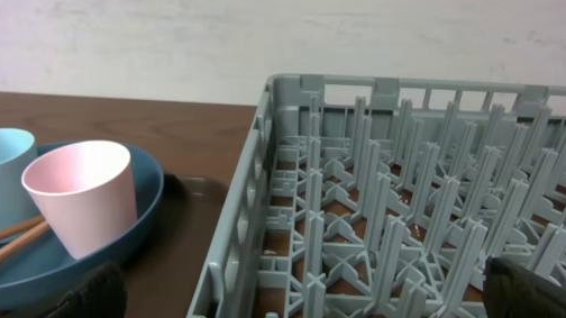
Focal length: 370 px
Query: Is a small rightward camera yaw a good way to centre the pink cup seen at column 79, row 178?
Result: no
Query: When packing items in order from the camera's right side to its left side, would the gripper be packed after the pink cup seen at column 79, row 178?
Result: no
Query: Placing a thin print of this photo face down on a lightbox and looking down through the paper, which side would the blue plate seen at column 36, row 279 appear on: left or right?
Result: right
